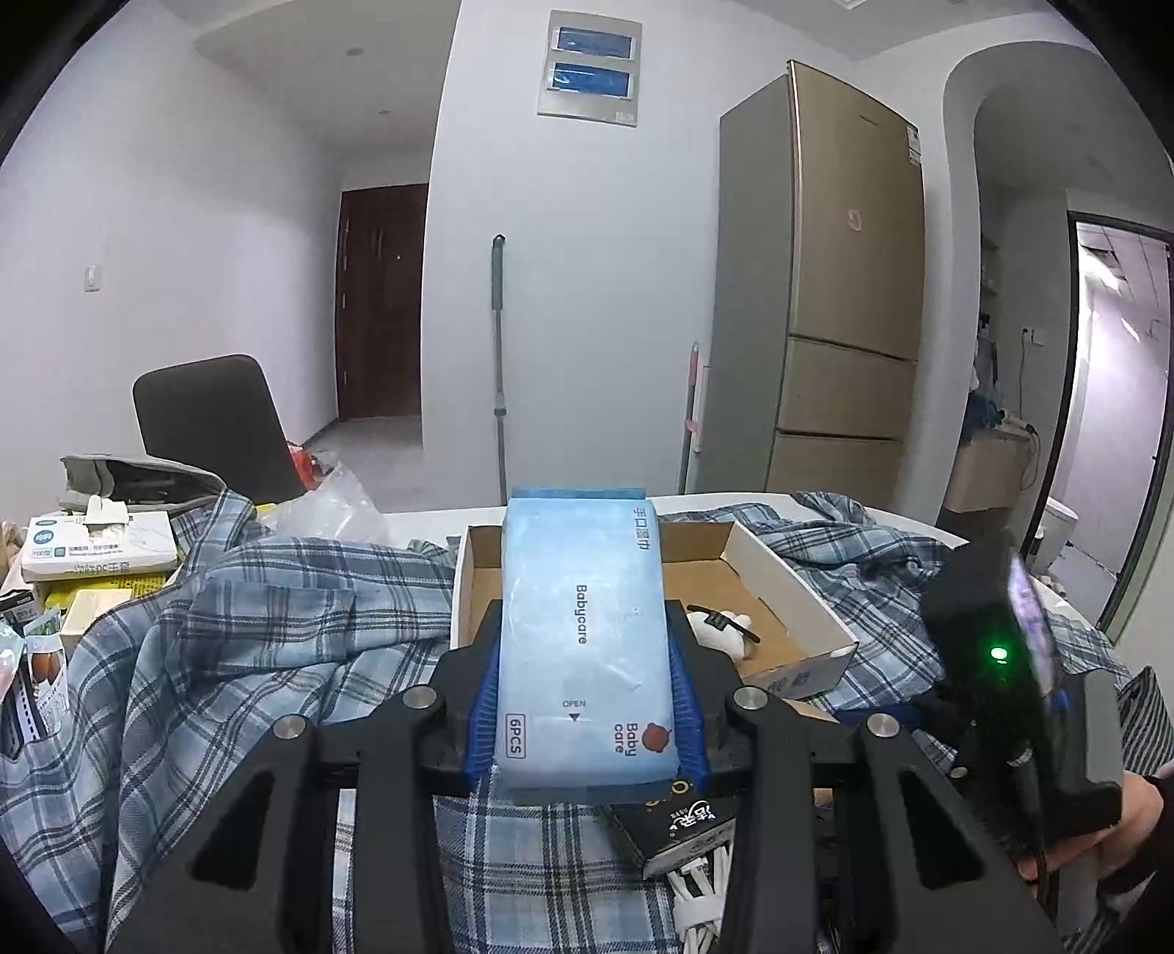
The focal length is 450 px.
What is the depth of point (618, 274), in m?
1.318
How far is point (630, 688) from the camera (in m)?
0.092
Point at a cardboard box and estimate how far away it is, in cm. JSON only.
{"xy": [715, 564], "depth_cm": 40.0}
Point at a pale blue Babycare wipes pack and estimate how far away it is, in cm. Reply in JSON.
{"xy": [585, 690], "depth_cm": 9.1}
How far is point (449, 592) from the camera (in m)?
0.322
